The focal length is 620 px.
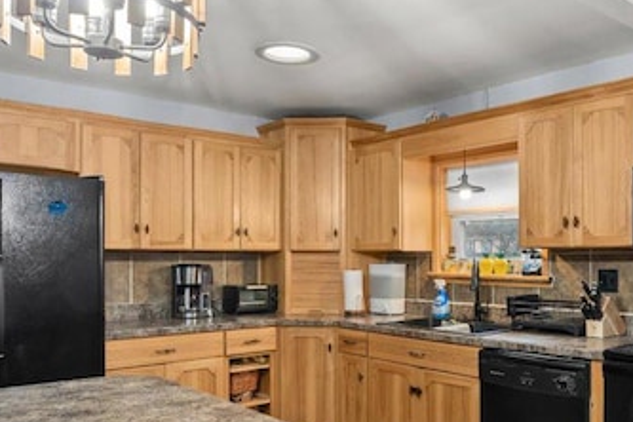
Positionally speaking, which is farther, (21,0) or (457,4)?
(457,4)

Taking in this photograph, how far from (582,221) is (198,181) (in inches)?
98.2

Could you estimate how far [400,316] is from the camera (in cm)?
422

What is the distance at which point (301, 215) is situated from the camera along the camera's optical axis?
178 inches

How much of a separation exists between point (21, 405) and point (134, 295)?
8.09 feet

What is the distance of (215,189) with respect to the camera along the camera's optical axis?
14.4ft

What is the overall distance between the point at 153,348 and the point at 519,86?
2721mm

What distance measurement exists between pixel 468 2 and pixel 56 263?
2.36m

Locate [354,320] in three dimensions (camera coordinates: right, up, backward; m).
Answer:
(0.25, -0.72, -4.03)

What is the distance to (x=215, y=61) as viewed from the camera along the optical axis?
11.9 ft

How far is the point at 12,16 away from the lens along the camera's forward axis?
60.2 inches

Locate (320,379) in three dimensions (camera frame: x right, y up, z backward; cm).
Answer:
(3, -113, -411)

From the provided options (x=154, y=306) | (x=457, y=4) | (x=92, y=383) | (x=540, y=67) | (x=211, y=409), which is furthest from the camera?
(x=154, y=306)

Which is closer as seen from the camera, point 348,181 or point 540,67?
point 540,67

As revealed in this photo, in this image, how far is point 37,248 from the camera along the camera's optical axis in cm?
331

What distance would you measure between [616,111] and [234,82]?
7.42ft

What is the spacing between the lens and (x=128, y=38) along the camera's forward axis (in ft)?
5.64

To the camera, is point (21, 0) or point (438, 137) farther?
point (438, 137)

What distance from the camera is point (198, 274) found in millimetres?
4362

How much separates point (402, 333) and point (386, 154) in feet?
4.26

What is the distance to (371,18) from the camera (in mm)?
2930

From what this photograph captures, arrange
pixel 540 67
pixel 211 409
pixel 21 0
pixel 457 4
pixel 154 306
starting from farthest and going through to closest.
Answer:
pixel 154 306
pixel 540 67
pixel 457 4
pixel 211 409
pixel 21 0

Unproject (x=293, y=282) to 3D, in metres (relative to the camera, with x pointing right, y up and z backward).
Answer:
(-0.15, -0.52, -4.50)
